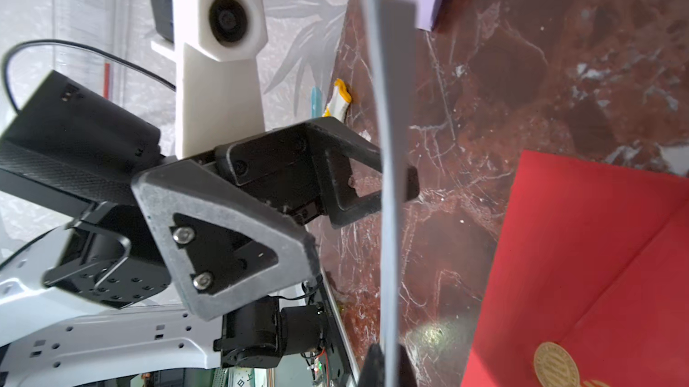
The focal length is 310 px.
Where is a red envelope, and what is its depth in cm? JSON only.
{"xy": [622, 245], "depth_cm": 15.1}
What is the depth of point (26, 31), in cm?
45.1
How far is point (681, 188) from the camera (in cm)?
13.5
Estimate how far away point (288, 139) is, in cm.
18.0
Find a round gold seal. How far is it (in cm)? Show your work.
Location: (556, 368)
Endpoints: (538, 379), (574, 361)
Size in the image = √((574 − 538)² + (379 − 361)²) = 40 px
Real size ≈ 2.4 cm
Distance from the camera = focal length × real size / size in the image = 310 × 2.4 / 40 = 18.6 cm
